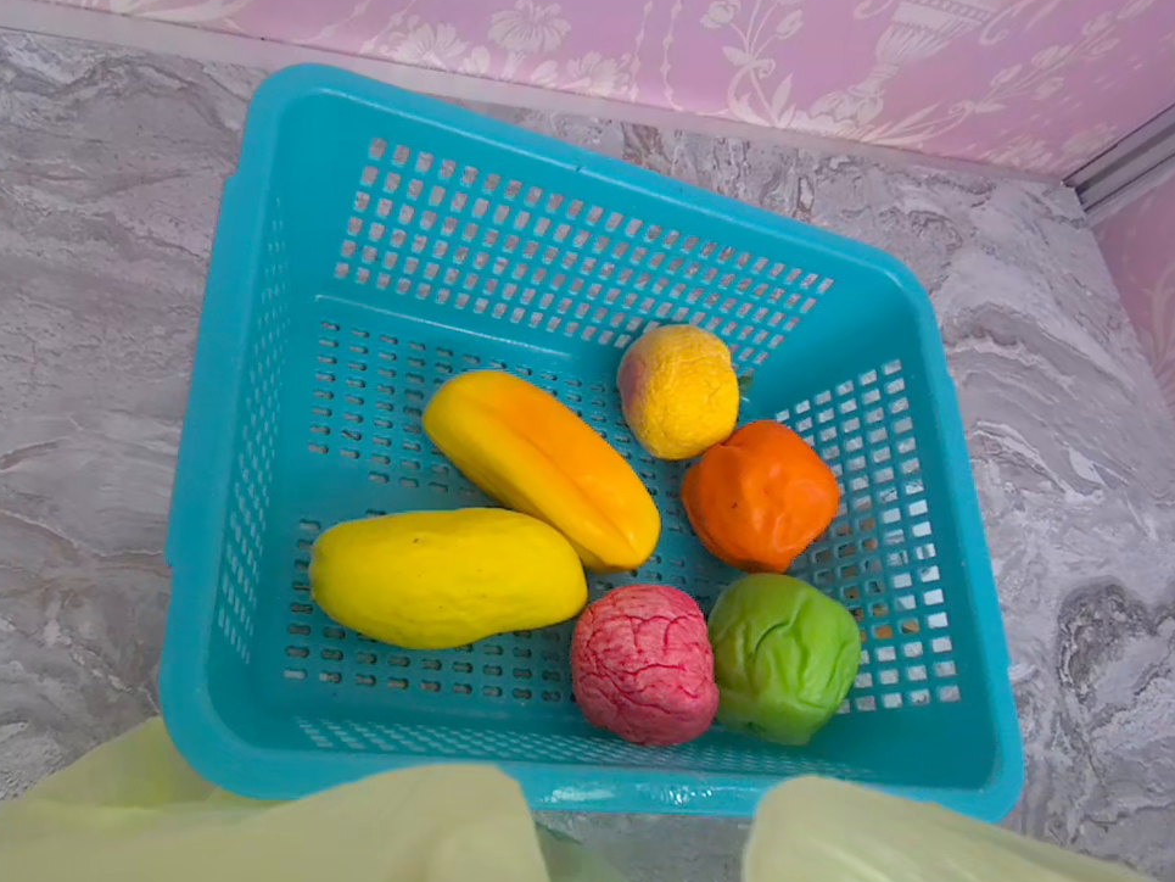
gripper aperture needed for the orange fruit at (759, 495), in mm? Around 68 mm.
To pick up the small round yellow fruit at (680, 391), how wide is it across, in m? Around 0.060 m.
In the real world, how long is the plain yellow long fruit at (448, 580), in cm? Around 12.0 cm.
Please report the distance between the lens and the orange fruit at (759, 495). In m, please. Around 0.403 m.
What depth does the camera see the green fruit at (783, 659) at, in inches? Around 14.9 in.
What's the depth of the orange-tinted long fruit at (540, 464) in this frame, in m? Around 0.381 m.
